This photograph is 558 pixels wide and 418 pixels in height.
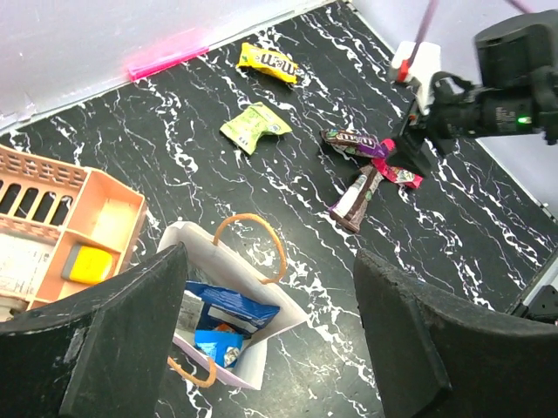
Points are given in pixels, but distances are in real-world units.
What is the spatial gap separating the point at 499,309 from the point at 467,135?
345 mm

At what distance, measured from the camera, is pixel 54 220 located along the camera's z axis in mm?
474

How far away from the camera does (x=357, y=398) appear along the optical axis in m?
0.477

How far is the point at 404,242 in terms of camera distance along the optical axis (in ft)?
1.925

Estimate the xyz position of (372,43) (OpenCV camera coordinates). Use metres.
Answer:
(0.223, -0.374, 0.757)

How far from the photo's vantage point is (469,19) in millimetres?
658

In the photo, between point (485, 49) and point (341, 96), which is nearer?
point (485, 49)

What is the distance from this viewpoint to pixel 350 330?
511 mm

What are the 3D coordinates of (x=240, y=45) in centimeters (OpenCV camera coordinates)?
(-6.4, -32.6, 67.0)

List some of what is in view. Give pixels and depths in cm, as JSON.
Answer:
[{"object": "blue packet", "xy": [228, 306], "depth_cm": 32.3}]

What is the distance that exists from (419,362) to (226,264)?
0.844ft

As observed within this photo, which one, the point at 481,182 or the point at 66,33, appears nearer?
the point at 66,33

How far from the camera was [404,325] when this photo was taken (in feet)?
0.298

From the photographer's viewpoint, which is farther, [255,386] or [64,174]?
[64,174]

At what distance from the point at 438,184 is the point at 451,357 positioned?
25.78 inches

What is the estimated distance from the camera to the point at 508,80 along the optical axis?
36.1cm

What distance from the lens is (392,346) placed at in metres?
0.099

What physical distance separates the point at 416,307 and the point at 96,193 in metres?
0.463
